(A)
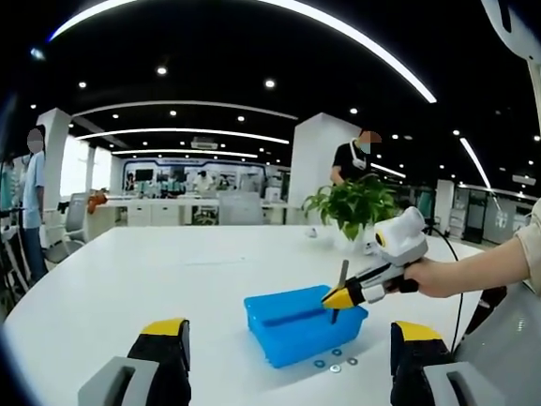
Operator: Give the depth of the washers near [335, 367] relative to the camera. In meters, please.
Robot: 0.188
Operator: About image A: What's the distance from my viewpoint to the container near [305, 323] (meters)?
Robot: 0.293
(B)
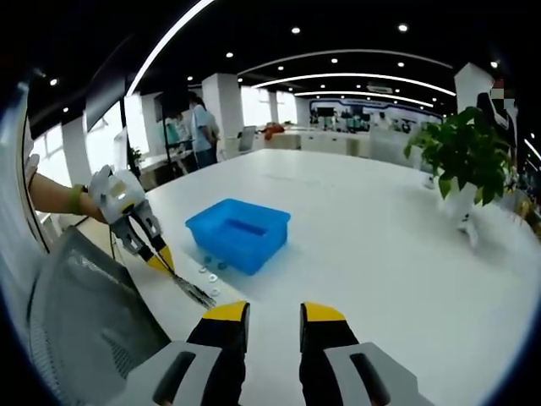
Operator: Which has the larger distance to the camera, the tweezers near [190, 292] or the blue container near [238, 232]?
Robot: blue container
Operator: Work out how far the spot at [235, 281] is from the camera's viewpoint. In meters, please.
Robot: 0.255
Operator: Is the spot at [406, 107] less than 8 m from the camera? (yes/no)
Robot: Yes
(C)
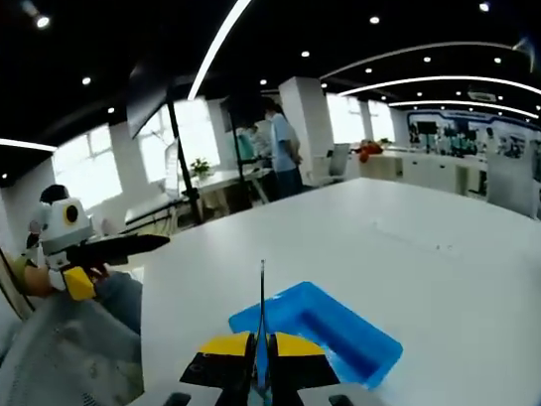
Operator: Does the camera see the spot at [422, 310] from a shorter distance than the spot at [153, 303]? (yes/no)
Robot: Yes
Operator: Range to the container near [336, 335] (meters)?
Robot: 0.213
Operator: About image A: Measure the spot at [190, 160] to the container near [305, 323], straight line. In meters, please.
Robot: 5.623
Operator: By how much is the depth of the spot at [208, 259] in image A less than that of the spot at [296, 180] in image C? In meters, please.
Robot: 1.586
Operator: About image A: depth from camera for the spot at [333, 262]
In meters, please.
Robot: 0.640
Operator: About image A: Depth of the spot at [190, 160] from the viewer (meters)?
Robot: 5.210
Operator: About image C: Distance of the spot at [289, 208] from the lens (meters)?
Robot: 0.794
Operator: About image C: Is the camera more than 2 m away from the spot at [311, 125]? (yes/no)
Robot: Yes
